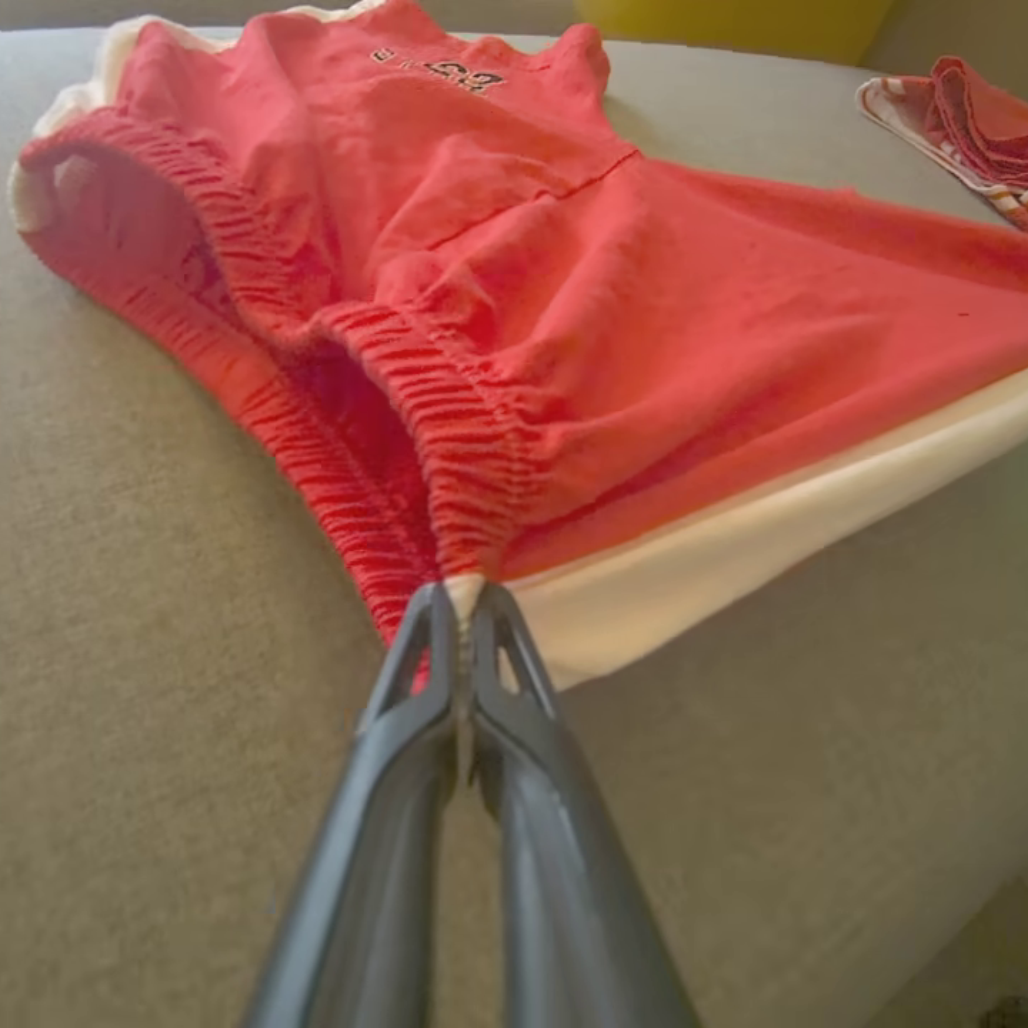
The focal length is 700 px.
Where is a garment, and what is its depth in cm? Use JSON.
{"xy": [607, 297], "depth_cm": 20.5}
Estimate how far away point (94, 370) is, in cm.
18.1
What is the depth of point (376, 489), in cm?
15.4
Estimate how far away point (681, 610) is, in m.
0.144
